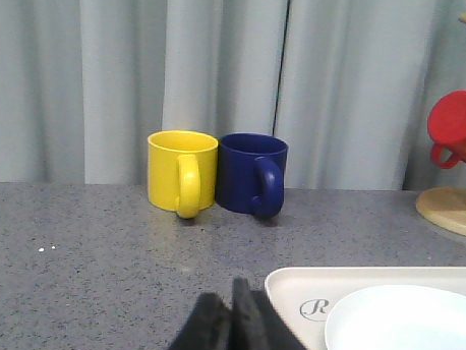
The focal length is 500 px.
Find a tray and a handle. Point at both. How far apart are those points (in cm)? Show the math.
Tray: at (302, 294), depth ~ 46.9 cm
Handle: at (266, 203), depth ~ 58.2 cm
Difference across the image ~ 9.1 cm
Depth difference = 58.2 - 46.9 = 11.3 cm
Straight-line distance = sqrt(difference across the image**2 + depth difference**2) = sqrt(9.1**2 + 11.3**2) = 14.5 cm
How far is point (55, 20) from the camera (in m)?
0.62
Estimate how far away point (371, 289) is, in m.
0.45
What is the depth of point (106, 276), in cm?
47.7
